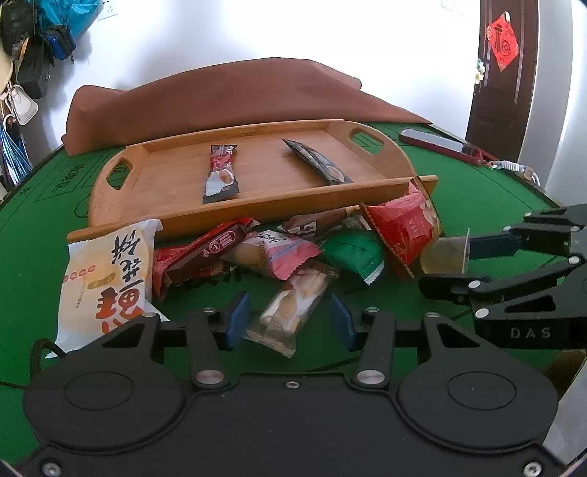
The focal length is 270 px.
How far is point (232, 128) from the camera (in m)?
0.41
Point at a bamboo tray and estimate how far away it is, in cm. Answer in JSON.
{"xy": [168, 171], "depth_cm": 32.2}
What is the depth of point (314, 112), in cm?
52.5
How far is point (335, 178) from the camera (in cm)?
27.7
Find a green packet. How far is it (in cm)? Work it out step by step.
Location: (355, 250)
Endpoints: (328, 236), (384, 264)
Apparent size = sqrt((384 - 328)^2 + (264 - 236)^2) = 63 px
True size ≈ 4.4 cm
Distance = focal length * true size / apparent size = 270 * 4.4 / 63 = 18.9 cm
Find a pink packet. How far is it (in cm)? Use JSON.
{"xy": [272, 254], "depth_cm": 17.1}
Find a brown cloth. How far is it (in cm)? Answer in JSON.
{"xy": [268, 90], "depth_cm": 53.9}
